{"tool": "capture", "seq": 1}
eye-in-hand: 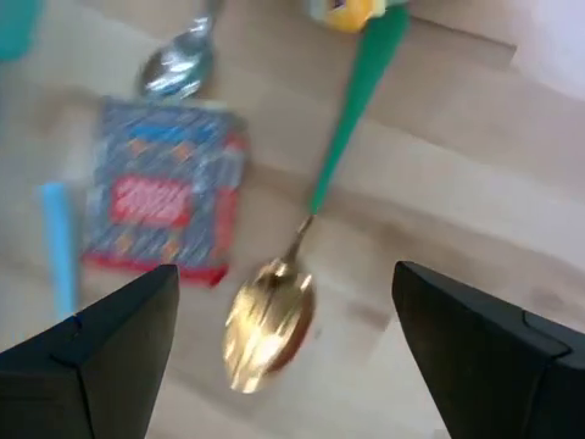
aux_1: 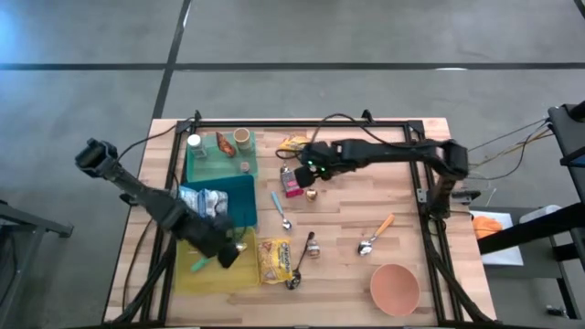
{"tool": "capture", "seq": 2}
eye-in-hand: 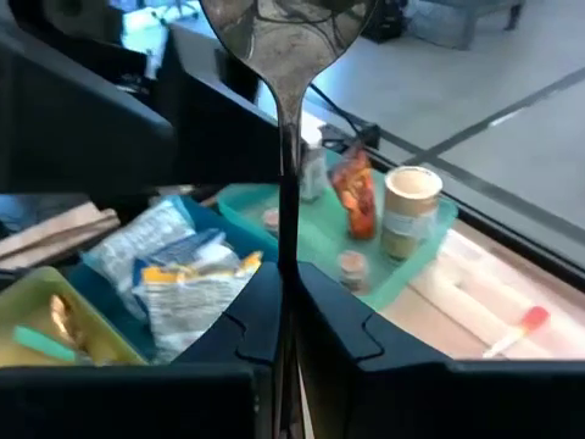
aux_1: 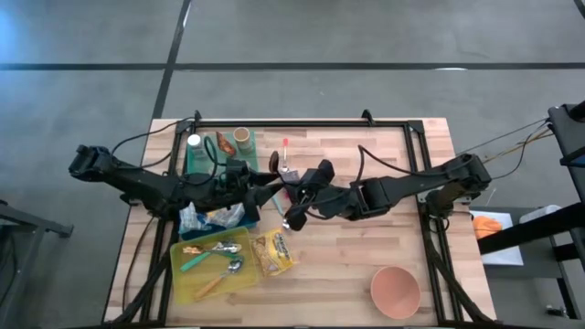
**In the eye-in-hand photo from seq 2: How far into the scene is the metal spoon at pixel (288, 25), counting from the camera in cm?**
The depth is 8.8 centimeters.

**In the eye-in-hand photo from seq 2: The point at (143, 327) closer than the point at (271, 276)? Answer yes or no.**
No.

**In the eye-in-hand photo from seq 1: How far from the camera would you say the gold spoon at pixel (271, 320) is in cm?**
Roughly 19.0 centimeters.

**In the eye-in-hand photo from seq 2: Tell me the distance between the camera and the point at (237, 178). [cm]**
It's roughly 11.5 centimeters from the lens.

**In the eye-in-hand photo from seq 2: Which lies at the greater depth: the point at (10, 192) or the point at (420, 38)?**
I'd go with the point at (420, 38).

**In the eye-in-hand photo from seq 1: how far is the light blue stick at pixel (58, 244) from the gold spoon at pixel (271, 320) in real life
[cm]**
Roughly 13.2 centimeters in a straight line.

